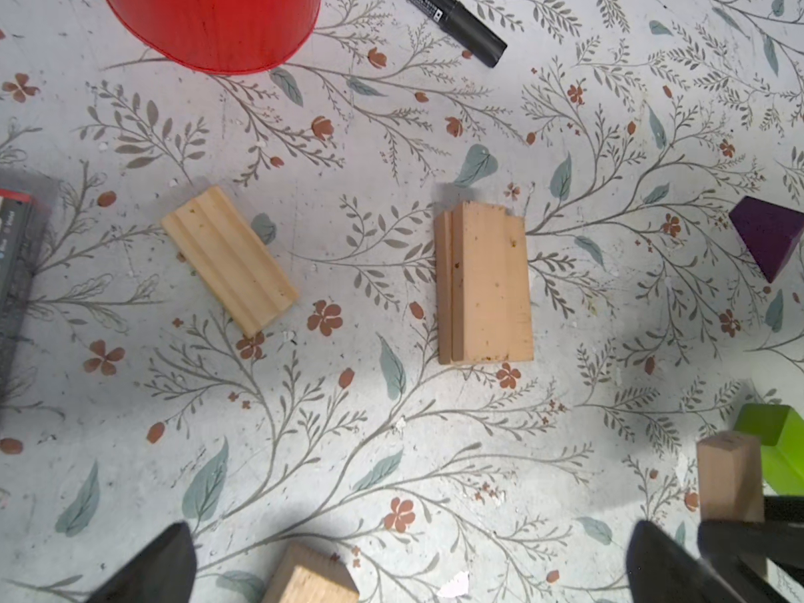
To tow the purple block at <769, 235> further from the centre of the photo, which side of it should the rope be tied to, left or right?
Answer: right
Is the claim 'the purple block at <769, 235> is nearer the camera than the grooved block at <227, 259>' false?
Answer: yes
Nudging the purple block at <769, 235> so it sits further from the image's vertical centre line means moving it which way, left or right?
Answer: right
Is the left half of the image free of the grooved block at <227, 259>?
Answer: no
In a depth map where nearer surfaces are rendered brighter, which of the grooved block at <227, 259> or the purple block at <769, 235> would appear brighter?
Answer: the grooved block
